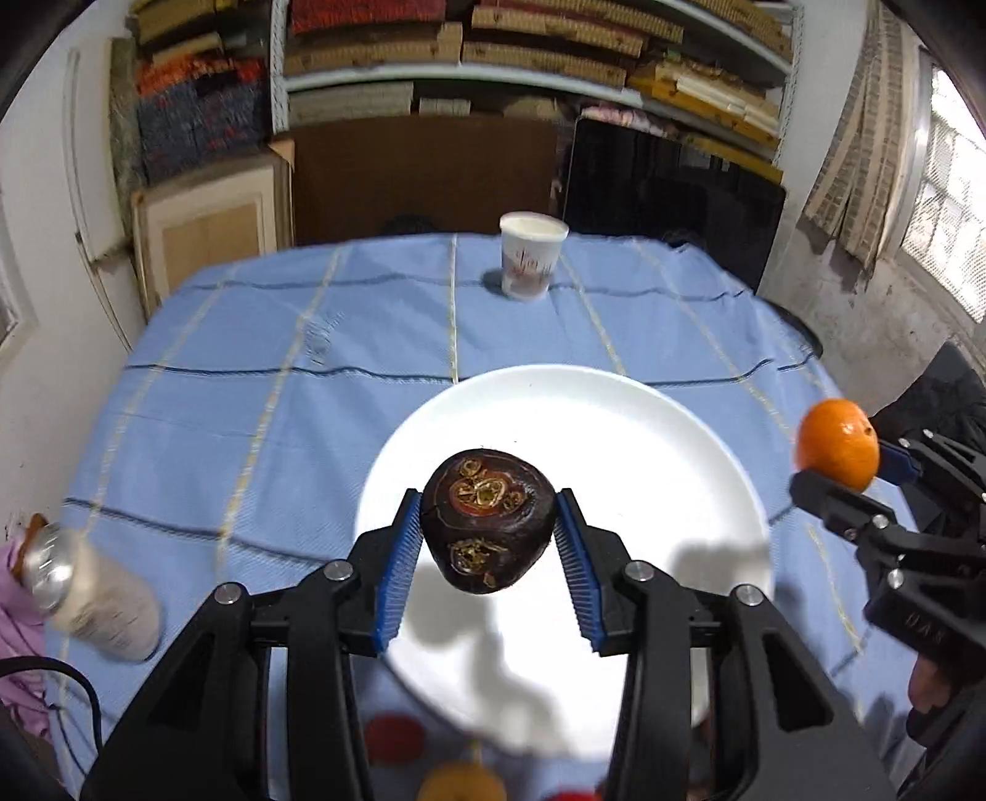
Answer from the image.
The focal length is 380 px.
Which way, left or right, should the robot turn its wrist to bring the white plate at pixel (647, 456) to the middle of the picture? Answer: right
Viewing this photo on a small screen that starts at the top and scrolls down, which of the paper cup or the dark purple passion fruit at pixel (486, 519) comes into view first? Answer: the paper cup
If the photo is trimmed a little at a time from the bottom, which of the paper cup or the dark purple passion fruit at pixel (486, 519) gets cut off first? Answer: the dark purple passion fruit
